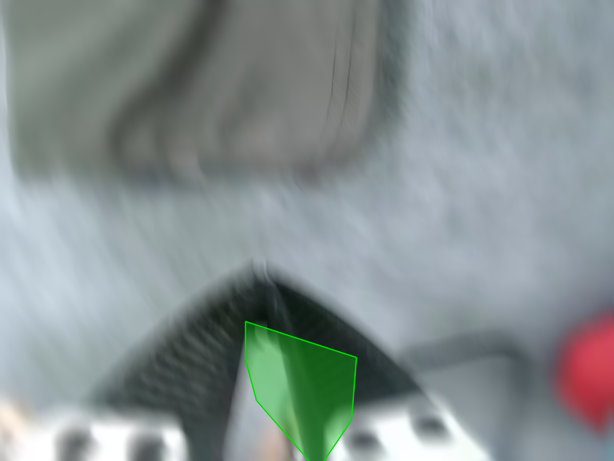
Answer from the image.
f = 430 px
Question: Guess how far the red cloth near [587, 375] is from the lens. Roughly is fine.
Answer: The red cloth near [587, 375] appears at a camera distance of 0.22 m.

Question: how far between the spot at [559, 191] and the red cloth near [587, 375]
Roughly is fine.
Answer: The 3D distance between the spot at [559, 191] and the red cloth near [587, 375] comes to 0.09 m.

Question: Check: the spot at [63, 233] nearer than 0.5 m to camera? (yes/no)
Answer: Yes.

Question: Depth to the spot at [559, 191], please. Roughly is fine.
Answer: Along the camera's viewing axis, the spot at [559, 191] is 0.21 m out.

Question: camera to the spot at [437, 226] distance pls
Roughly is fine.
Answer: The scene depth at the spot at [437, 226] is 0.22 m.

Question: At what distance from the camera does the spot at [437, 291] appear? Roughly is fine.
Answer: Looking through the camera, the spot at [437, 291] is about 0.23 m away.

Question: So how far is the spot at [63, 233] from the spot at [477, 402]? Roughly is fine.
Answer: Straight-line distance, the spot at [63, 233] to the spot at [477, 402]: 0.25 m.

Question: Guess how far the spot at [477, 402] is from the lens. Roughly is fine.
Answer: The spot at [477, 402] appears at a camera distance of 0.24 m.

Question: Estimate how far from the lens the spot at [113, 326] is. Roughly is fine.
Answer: Along the camera's viewing axis, the spot at [113, 326] is 0.26 m out.

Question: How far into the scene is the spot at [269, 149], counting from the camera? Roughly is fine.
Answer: The spot at [269, 149] sits 0.21 m from the camera.

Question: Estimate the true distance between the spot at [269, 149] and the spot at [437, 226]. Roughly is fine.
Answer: The spot at [269, 149] and the spot at [437, 226] sit about 0.09 m from each other.

